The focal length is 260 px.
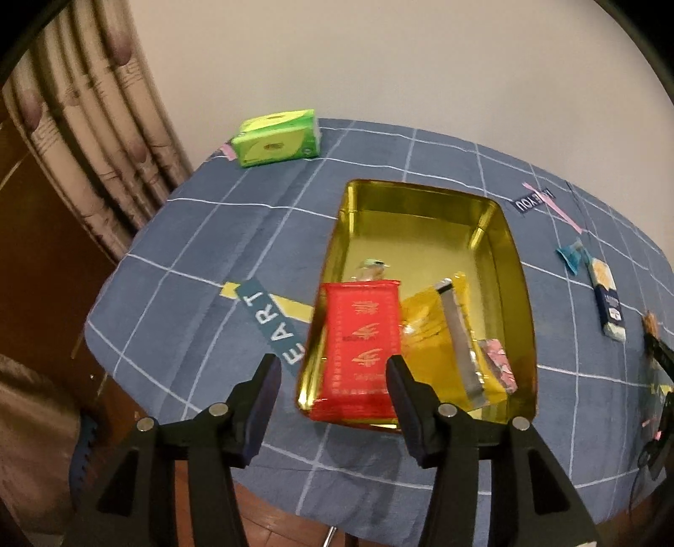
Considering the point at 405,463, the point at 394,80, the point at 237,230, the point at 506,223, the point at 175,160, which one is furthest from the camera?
the point at 175,160

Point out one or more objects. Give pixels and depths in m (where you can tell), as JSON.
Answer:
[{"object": "green tissue pack", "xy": [276, 138], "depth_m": 0.345}, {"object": "gold tin", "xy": [520, 295], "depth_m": 0.185}, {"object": "blue cracker pack", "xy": [609, 301]}, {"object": "red packet", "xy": [362, 349], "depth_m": 0.162}, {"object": "yellow packet", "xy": [438, 337], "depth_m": 0.165}, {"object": "blue checked tablecloth", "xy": [202, 236], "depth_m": 0.309}]

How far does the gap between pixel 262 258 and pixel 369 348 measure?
0.550ft

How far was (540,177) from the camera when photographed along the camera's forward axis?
1.112 ft

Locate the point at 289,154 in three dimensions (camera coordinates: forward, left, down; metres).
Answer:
(0.370, 0.068, -0.218)

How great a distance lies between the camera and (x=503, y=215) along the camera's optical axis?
223mm

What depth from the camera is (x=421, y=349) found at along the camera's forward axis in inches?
6.74

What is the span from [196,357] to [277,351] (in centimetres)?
8.3

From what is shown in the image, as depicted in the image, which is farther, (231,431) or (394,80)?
(394,80)

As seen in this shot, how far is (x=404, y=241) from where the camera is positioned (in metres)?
0.273

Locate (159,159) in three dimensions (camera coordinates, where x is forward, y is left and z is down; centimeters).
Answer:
(62.3, 56.2, -42.6)

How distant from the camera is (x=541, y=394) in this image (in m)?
0.172

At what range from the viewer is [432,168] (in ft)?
1.135

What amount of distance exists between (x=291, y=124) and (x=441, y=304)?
34.2 cm

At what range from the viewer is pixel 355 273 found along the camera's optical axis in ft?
0.837

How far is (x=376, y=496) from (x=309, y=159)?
1.441 feet

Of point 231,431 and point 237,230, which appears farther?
point 237,230

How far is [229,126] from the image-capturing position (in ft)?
1.844
